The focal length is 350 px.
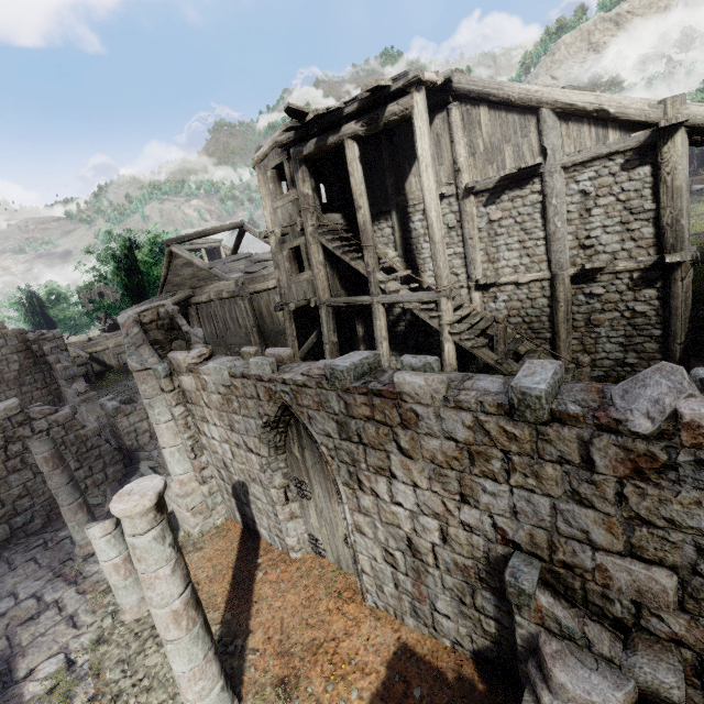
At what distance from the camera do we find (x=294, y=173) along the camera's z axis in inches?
471

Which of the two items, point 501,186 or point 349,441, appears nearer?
point 349,441

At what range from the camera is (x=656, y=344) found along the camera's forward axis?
9320 millimetres

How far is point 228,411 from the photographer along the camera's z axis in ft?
23.8

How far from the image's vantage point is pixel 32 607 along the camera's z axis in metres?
8.05

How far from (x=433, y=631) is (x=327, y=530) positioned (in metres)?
2.41

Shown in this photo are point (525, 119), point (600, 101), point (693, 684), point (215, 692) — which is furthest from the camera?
point (525, 119)

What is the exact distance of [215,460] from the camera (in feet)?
28.0

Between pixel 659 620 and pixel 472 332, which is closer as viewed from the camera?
pixel 659 620

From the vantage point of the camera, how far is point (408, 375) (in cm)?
427

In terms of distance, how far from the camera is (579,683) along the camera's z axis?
3.22m

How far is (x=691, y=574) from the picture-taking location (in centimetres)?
295

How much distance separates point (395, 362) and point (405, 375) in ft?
33.6

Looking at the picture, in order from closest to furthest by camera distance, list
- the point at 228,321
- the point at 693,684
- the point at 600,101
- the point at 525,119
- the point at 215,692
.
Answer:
1. the point at 693,684
2. the point at 215,692
3. the point at 600,101
4. the point at 525,119
5. the point at 228,321

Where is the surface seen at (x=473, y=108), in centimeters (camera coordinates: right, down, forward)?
(352, -705, 1018)

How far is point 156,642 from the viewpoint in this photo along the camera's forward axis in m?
6.49

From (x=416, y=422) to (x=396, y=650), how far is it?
374 centimetres

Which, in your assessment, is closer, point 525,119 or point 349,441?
point 349,441

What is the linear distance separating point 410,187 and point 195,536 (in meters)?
12.2

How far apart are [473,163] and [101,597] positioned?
14775mm

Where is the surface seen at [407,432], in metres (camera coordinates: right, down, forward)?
(0.71, 1.03, 4.47)

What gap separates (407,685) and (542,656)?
2.36 m

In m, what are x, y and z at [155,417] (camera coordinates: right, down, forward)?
(-4.69, 1.56, 8.41)
